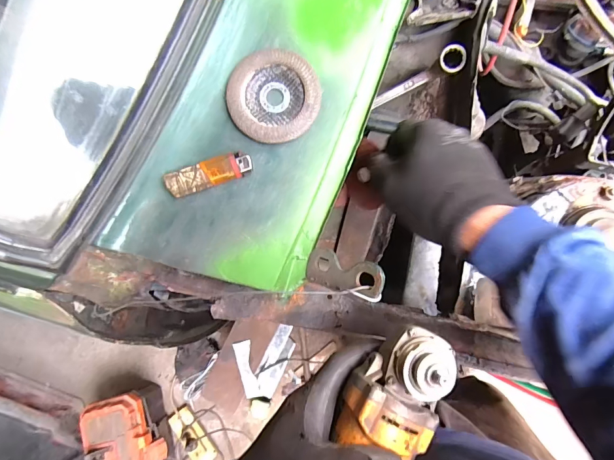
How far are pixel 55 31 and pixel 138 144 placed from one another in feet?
1.889

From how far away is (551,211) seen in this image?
0.400 m

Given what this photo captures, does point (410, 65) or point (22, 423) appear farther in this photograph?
point (22, 423)

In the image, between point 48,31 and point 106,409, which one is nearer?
point 48,31

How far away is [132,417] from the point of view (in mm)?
1179

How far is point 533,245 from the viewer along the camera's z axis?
226 millimetres

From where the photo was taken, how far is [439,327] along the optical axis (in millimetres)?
363

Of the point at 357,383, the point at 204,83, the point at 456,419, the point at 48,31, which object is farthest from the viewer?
the point at 48,31

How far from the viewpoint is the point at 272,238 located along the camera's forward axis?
345 mm

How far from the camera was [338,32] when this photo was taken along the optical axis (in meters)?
0.339

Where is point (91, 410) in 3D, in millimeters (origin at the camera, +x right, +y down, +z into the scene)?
(-703, 590, 1222)

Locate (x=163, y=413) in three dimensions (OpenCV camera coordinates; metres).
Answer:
(-0.532, 0.680, 1.379)

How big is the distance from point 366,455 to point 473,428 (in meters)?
0.345

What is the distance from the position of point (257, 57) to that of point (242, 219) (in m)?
0.148

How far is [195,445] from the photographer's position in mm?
1285

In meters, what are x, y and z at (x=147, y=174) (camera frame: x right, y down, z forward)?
(-0.145, -0.050, 0.338)

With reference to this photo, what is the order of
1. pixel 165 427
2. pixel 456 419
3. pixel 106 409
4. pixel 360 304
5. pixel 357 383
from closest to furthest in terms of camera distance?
1. pixel 357 383
2. pixel 360 304
3. pixel 456 419
4. pixel 106 409
5. pixel 165 427

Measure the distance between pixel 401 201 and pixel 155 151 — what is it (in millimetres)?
222

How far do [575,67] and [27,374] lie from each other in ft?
6.448

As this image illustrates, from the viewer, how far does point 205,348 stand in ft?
4.460

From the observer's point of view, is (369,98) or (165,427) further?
(165,427)

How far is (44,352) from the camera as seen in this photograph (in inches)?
58.36

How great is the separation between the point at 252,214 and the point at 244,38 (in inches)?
6.39
